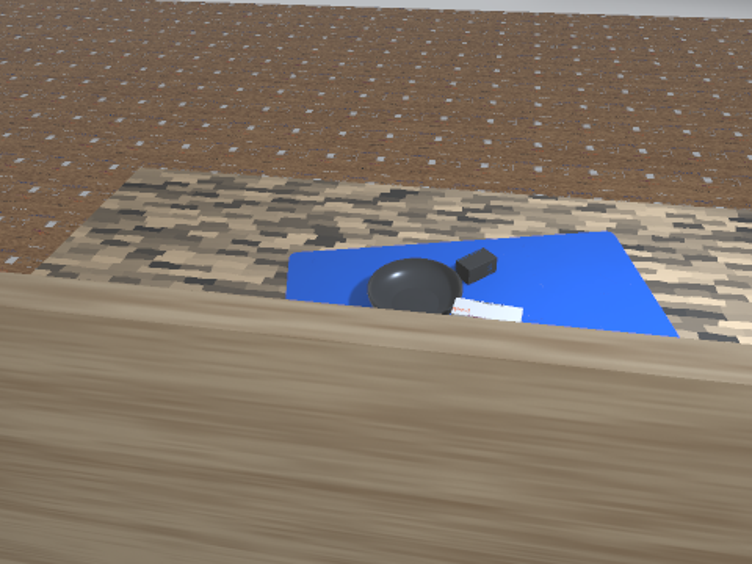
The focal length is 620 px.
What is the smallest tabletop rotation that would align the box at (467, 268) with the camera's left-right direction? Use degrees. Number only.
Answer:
33
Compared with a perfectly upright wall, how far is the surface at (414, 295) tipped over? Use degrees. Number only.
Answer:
89
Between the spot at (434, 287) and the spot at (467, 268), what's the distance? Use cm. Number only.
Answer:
6.4
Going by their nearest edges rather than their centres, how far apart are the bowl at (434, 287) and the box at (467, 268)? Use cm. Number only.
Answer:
2.6
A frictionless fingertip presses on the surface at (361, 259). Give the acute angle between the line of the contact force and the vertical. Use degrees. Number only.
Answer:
0
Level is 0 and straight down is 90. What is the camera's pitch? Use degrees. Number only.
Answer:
39
